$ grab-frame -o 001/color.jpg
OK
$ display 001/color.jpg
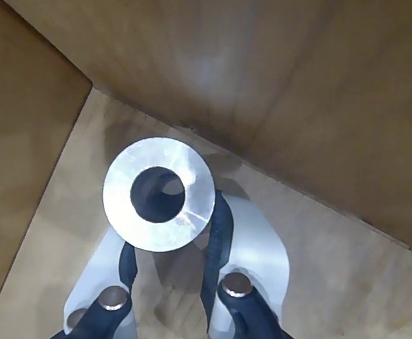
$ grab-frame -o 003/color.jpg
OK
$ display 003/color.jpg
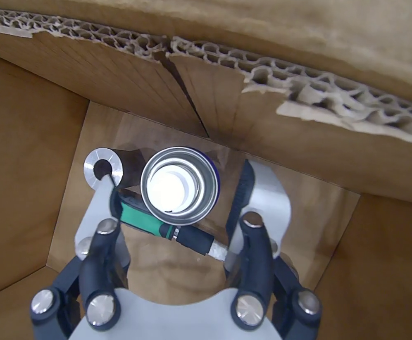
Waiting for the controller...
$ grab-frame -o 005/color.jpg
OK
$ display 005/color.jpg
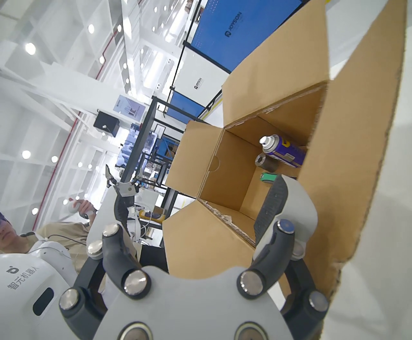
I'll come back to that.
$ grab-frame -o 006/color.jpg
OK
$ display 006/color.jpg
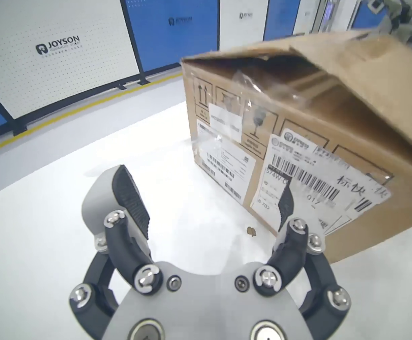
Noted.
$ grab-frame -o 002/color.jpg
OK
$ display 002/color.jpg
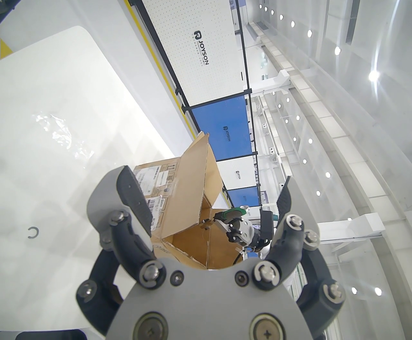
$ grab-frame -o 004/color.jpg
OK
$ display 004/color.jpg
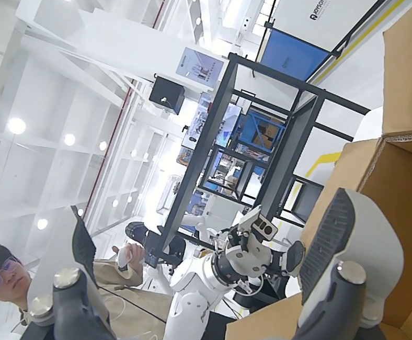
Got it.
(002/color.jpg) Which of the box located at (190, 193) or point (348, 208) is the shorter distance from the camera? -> The box located at (190, 193)
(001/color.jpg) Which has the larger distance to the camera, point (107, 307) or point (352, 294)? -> Point (352, 294)
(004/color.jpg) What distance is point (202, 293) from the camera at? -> 466 millimeters
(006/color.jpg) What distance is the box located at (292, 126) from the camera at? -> 113 millimeters
